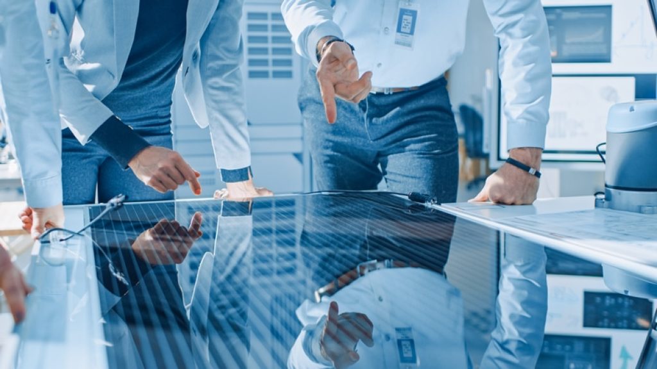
Calculate the distance from the black wristwatch @ (326, 45) to the denim trousers @ (384, 141). I need it in m. A rough figure will do.
0.4m

Is the separation between the shirt cuff @ (119, 140) and the camera under 1m?
(a) No (b) Yes
(a) No

How far back from the lens is the black wristwatch @ (326, 45)?
(a) 2.0m (b) 1.0m (c) 3.8m
(a) 2.0m

